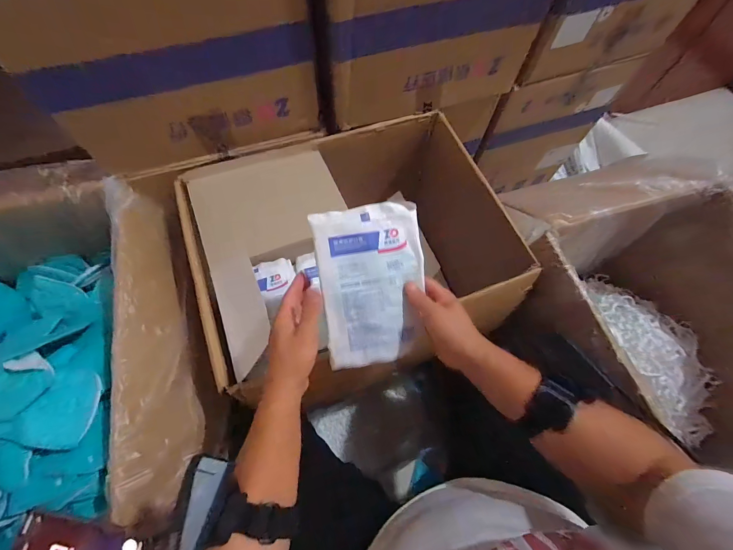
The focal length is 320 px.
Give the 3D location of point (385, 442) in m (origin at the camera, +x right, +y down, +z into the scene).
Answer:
(0.056, 0.485, 0.938)

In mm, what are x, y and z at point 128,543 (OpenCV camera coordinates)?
(-272, 307, 371)

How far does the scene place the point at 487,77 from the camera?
2.247 feet

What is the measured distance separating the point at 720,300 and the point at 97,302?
4.630ft

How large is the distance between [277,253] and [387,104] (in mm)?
367

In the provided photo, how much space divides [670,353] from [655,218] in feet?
1.05

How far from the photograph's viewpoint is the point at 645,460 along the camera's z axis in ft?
1.02

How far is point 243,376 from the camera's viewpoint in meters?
0.47

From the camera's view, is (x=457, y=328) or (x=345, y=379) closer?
(x=457, y=328)

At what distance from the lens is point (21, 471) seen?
467mm

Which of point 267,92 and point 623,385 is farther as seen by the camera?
point 267,92

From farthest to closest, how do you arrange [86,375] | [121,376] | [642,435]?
[86,375] → [121,376] → [642,435]

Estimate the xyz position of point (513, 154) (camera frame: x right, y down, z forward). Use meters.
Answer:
(0.497, -0.407, 1.099)

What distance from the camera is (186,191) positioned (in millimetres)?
595

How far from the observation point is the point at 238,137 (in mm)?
615

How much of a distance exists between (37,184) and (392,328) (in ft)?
3.19

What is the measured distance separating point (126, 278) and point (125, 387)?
174 millimetres

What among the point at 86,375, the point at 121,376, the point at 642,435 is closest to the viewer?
the point at 642,435

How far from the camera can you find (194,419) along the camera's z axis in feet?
1.73

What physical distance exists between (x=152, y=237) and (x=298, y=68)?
1.327 feet

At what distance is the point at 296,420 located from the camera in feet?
1.12

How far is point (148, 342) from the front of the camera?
513 mm
